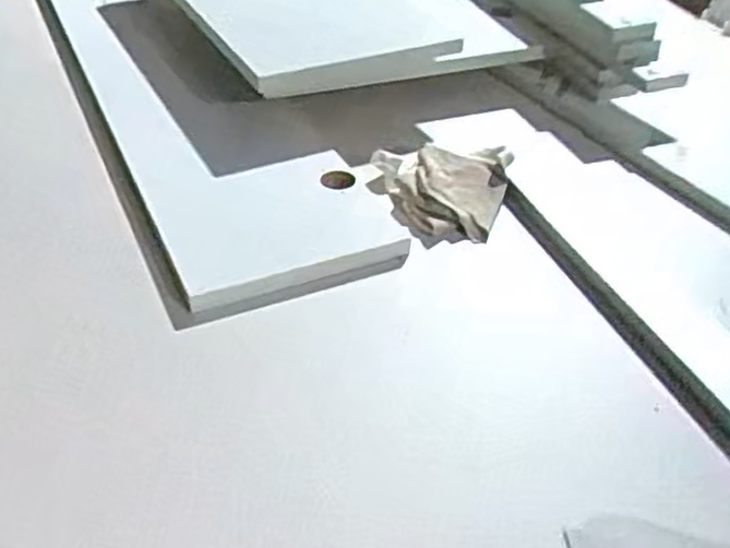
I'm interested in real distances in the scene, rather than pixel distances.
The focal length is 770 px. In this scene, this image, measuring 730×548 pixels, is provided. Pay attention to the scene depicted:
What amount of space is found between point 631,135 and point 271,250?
52.9cm

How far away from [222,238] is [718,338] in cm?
60.9

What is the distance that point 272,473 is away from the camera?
0.78 meters

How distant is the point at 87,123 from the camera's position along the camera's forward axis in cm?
95.2

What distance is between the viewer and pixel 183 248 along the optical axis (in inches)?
35.67

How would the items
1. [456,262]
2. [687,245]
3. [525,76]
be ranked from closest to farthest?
1. [456,262]
2. [687,245]
3. [525,76]

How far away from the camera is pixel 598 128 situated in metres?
1.05

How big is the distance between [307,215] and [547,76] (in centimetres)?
41.4

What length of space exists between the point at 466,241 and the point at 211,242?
307 millimetres

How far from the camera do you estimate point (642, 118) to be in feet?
3.37

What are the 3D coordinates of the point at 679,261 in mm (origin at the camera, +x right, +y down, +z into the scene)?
(380, -15, 936)

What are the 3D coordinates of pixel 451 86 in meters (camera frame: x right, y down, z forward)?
(0.113, -0.244, 1.010)

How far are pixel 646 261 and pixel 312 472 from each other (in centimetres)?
48.5

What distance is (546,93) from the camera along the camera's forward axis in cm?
102.1

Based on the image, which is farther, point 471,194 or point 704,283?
point 704,283

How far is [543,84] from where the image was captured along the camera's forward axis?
1.02m

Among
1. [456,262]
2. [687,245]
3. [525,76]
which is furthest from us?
[525,76]

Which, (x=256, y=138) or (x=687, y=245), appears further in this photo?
(x=256, y=138)

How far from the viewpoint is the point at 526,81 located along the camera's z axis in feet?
3.35

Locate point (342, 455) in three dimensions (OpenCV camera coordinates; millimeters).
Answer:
(-22, 175, 745)

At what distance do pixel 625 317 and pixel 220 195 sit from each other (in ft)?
1.45

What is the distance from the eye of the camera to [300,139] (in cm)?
101.7
